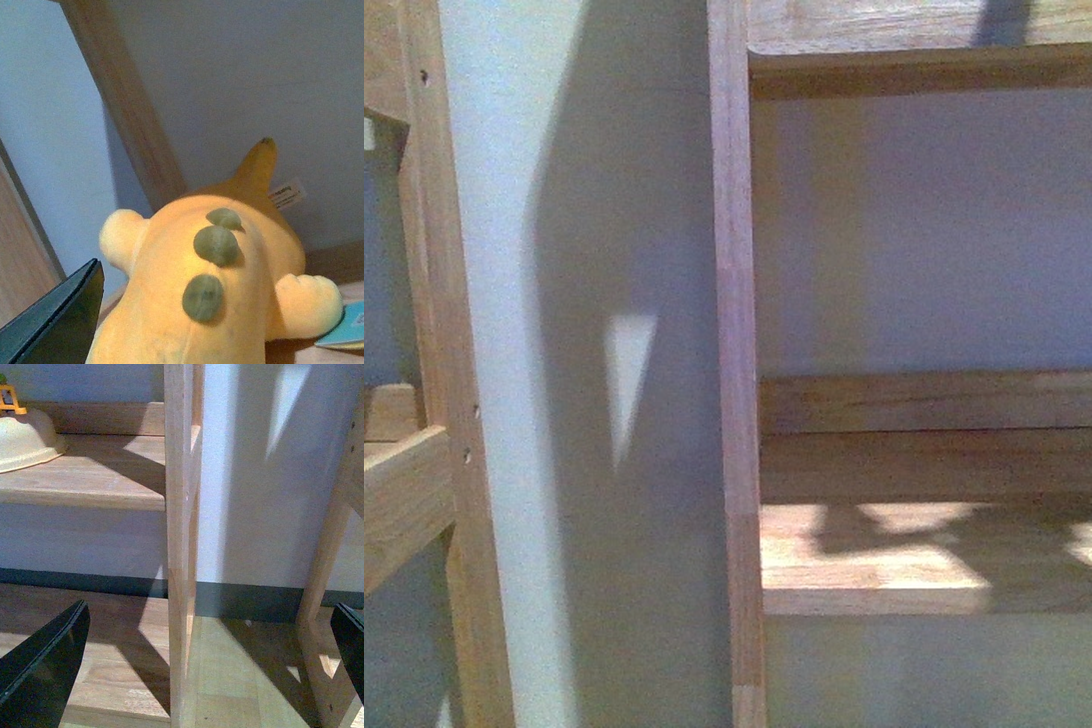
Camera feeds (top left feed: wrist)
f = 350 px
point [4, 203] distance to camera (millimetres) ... 246
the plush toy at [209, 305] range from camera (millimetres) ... 161
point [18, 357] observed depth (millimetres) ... 67
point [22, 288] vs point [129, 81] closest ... point [22, 288]
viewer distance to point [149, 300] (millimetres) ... 172
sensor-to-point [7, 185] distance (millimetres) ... 254
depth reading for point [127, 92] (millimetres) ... 445
